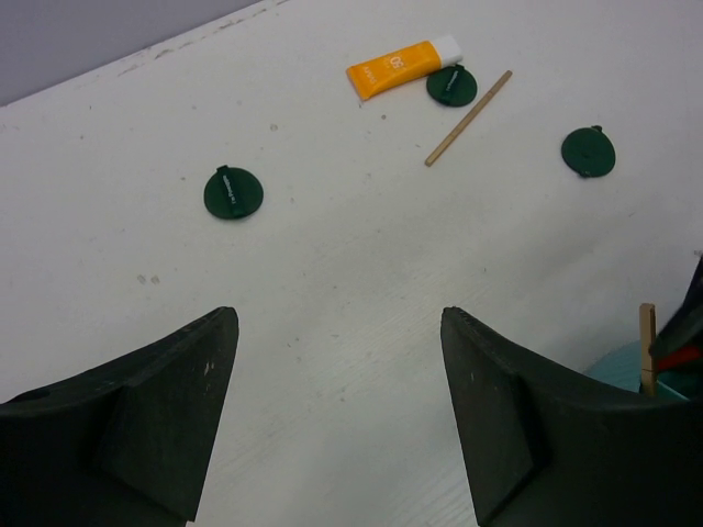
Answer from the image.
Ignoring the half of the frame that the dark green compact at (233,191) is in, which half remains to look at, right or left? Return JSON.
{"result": "right"}
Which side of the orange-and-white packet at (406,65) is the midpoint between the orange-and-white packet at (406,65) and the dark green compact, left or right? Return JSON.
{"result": "left"}
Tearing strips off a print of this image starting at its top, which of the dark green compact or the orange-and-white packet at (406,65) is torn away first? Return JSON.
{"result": "the orange-and-white packet"}
